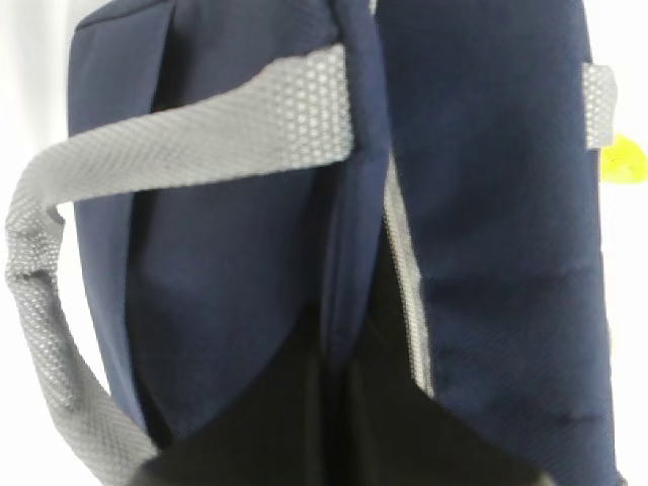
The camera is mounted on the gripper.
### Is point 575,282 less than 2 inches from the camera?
no

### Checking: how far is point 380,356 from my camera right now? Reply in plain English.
Point 380,356 sits about 3.6 inches away.

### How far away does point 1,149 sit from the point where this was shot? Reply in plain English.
Around 9.8 inches.

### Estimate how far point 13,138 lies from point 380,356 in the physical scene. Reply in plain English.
Around 9.3 inches.

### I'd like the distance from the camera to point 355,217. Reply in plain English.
Roughly 4.2 inches.

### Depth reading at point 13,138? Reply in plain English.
I'd estimate 9.8 inches.

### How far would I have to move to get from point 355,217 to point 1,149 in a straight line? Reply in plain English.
Estimated: 8.7 inches.

